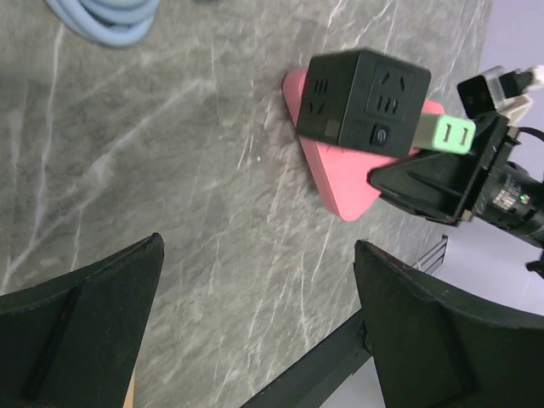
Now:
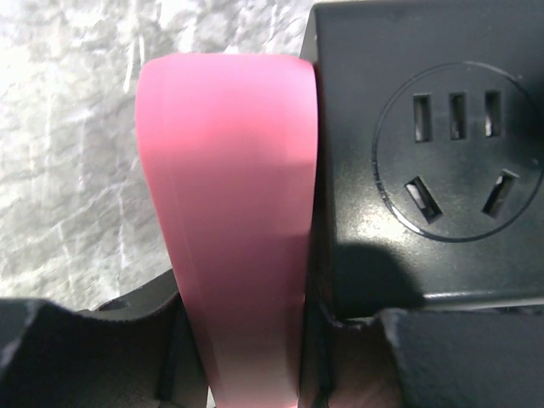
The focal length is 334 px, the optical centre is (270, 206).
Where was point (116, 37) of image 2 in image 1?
[240, 134]
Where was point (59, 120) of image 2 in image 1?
[199, 188]
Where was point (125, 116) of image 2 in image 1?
[233, 185]
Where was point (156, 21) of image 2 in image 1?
[263, 124]
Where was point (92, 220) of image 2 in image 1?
[200, 259]
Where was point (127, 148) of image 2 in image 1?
[230, 208]
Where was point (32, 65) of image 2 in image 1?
[194, 152]
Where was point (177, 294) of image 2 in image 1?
on the gripper
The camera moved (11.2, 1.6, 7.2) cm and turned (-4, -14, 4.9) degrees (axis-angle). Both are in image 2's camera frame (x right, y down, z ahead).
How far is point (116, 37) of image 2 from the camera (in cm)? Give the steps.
Match in image 1: (240, 134)
Lens distortion: small
Corrected for the turn = (240, 134) rotated by (4, 14, -4.9) degrees = (315, 108)
Shift in x = 315 − 116 = 199 px
Pixels from centre = 315 − 270 = 45 px
Depth = (focal length × move right − pixels from centre × move ahead) ÷ shift = (334 × 11.2 − 45 × 7.2) ÷ 199 = (3740.8 − 324) ÷ 199 = 3416.8 ÷ 199 = 17.2 cm
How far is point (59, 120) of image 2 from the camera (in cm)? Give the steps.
Match in image 1: (199, 188)
Lens distortion: small
Corrected for the turn = (199, 188) rotated by (4, 14, -4.9) degrees = (279, 168)
Shift in x = 279 − 59 = 220 px
Pixels from centre = 279 − 270 = 9 px
Depth = (focal length × move right − pixels from centre × move ahead) ÷ shift = (334 × 11.2 − 9 × 7.2) ÷ 220 = (3740.8 − 64.8) ÷ 220 = 3676 ÷ 220 = 16.7 cm
